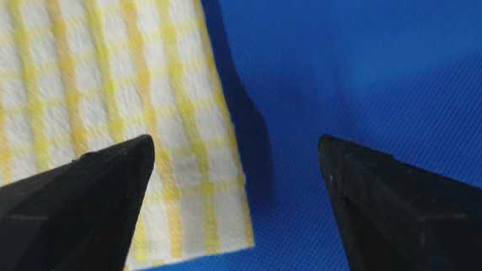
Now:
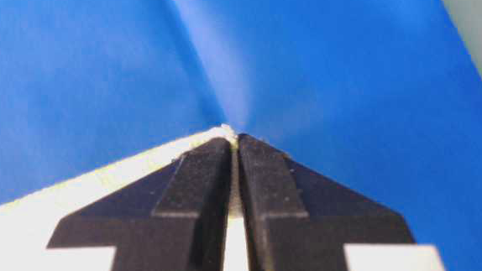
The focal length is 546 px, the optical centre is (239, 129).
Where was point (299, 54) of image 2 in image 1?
out of view
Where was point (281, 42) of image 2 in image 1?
out of view
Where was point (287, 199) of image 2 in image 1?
on the gripper
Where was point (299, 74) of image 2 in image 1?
out of view
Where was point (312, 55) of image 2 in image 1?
out of view
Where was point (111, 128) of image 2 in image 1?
out of view
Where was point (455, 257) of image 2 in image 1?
out of view
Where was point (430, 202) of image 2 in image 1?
out of view
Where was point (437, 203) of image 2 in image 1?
out of view
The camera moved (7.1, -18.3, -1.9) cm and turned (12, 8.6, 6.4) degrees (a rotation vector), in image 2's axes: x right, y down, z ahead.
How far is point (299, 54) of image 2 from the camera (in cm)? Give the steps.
Match in image 1: out of view, so can't triangulate
Depth by eye ~ 26.5 cm
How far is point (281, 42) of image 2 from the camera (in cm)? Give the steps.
Match in image 1: out of view, so can't triangulate
Depth by eye ~ 26.6 cm
